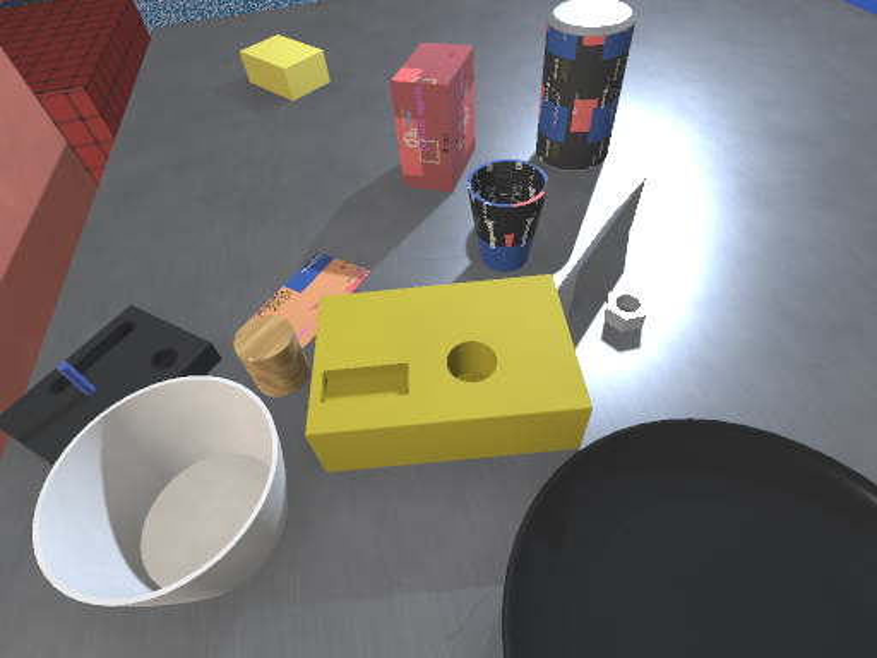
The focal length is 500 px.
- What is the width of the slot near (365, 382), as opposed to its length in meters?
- 0.021 m
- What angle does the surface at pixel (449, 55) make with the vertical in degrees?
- 90 deg
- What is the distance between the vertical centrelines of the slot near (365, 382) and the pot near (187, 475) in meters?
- 0.104 m
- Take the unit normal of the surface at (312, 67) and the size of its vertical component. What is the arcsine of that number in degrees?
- 1 deg
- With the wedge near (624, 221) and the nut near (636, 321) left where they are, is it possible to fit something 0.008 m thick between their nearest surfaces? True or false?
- true
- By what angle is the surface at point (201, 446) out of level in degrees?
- 75 deg
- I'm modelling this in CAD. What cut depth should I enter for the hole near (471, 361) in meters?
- 0.031 m
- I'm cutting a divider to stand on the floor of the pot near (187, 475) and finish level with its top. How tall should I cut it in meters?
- 0.059 m
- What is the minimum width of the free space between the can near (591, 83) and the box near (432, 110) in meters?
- 0.059 m
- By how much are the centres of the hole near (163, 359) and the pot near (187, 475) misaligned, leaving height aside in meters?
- 0.112 m
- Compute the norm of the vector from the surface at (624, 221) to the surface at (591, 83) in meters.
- 0.116 m
